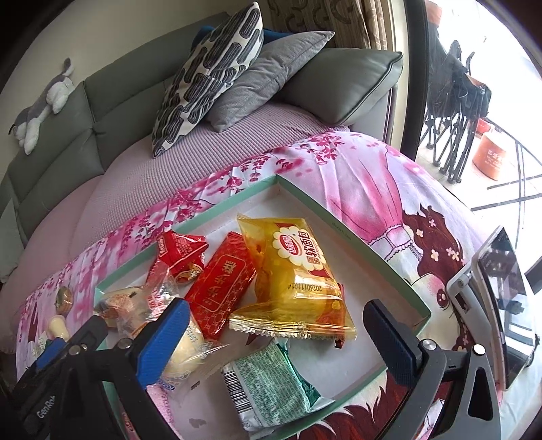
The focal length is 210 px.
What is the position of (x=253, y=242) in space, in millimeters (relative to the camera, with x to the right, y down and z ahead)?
(-15, 2, 146)

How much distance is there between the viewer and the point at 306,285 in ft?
0.361

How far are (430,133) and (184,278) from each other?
1374 mm

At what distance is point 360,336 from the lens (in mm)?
145

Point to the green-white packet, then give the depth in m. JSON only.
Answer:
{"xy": [268, 382], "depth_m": 0.116}

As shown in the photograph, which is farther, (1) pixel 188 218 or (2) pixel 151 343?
(1) pixel 188 218

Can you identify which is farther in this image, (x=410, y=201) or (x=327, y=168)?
(x=327, y=168)

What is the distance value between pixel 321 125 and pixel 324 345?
42.9 cm

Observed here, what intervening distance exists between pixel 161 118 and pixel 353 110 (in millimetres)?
439

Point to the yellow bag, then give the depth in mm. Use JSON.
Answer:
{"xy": [291, 271], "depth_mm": 114}

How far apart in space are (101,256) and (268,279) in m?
0.331

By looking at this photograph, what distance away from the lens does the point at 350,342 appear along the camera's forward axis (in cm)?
14.4

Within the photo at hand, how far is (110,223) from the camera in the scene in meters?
0.328

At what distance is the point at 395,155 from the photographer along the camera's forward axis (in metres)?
0.288

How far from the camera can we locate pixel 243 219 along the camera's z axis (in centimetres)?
16.6

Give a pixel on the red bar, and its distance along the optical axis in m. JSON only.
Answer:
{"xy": [220, 286], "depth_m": 0.185}

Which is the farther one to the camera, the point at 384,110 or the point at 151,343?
the point at 384,110

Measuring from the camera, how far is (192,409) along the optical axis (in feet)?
0.409

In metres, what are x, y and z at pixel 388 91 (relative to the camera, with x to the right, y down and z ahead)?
(0.288, -0.372, 0.370)

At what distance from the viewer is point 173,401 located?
5.09 inches
